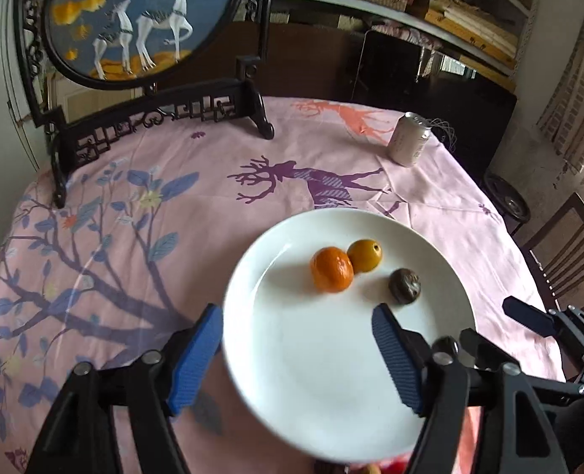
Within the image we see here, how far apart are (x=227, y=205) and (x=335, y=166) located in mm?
186

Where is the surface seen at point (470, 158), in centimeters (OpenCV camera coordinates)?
(100.3, -44.6, 116.1)

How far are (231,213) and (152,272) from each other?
0.114m

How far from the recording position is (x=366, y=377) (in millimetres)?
202

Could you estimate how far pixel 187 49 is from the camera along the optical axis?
0.298 m

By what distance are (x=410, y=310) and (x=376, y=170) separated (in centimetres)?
24.4

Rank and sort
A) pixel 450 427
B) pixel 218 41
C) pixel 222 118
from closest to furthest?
1. pixel 450 427
2. pixel 222 118
3. pixel 218 41

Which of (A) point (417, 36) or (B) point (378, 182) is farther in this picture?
(A) point (417, 36)

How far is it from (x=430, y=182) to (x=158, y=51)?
494mm

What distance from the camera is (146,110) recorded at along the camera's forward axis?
33.3cm

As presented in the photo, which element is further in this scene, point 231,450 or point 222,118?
point 222,118

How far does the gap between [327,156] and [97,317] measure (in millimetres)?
395

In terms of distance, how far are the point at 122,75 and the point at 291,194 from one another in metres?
0.316

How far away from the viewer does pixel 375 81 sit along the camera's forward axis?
92.4 centimetres

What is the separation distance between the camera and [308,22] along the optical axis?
0.861 meters

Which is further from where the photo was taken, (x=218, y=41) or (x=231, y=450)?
(x=218, y=41)

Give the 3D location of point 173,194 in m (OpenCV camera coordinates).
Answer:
(-0.153, -0.055, 0.307)

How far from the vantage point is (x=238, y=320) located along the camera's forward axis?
20.4 centimetres

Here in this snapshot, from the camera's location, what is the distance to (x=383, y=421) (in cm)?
17.4

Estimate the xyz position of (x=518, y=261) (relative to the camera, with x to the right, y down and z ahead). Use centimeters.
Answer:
(38.0, 4.0, 31.2)

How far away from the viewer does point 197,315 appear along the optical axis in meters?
0.223

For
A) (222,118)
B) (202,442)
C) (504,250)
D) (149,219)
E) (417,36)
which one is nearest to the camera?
(202,442)

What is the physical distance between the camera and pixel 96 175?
1.045 feet
